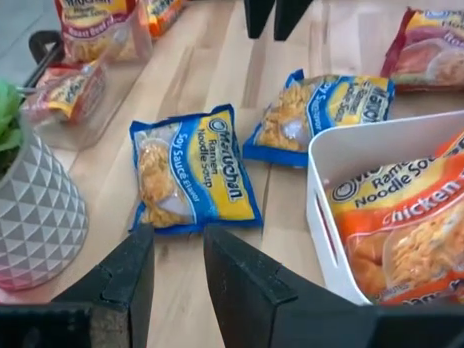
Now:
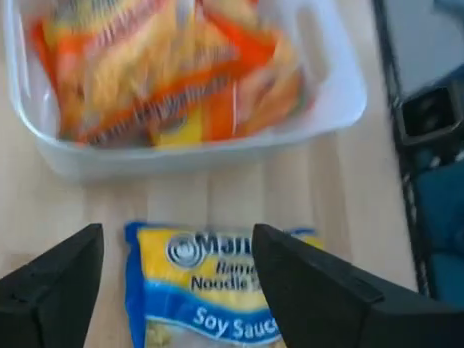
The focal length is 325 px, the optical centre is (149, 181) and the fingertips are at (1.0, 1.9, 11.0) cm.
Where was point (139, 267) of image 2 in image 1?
out of view
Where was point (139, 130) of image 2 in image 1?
[450, 296]
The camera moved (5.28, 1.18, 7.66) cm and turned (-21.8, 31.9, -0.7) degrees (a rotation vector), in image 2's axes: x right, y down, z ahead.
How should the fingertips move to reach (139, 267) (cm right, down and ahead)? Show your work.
In image 1: out of view, so can't triangulate
Depth ≈ 19.3 cm
Right of the camera = (x − centre x) × depth / focal length = (139 − 149) × 19.3 / 325 = -0.6 cm
Down from the camera = (y − centre y) × depth / focal length = (267 − 181) × 19.3 / 325 = 5.1 cm
Offset = (right, down, depth) − fingertips = (-0.6, 5.1, 19.3) − (1.0, 1.9, 11.0) = (-1.6, 3.2, 8.3) cm
Between the fingers? no
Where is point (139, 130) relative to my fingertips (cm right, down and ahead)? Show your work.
In image 1: (450, 296)
Lens distortion: small
Corrected for the turn = (450, 296) rotated by (21.8, -31.9, 0.7) degrees = (204, 155)
Parallax in x = 204 − 139 = 65 px
Pixels from centre = 204 − 149 = 55 px
Depth = (focal length × move right − pixels from centre × move ahead) / parallax = (325 × 5.28 − 55 × 7.66) / 65 = (1716 − 421.3) / 65 = 1294.7 / 65 = 19.9 cm
Right of the camera = (x − centre x) × depth / focal length = (139 − 149) × 19.9 / 325 = -0.6 cm
Down from the camera = (y − centre y) × depth / focal length = (130 − 181) × 19.9 / 325 = -3.1 cm
Offset = (right, down, depth) − fingertips = (-0.6, -3.1, 19.9) − (1.0, 1.9, 11.0) = (-1.6, -5.0, 8.9) cm
Between the fingers? no
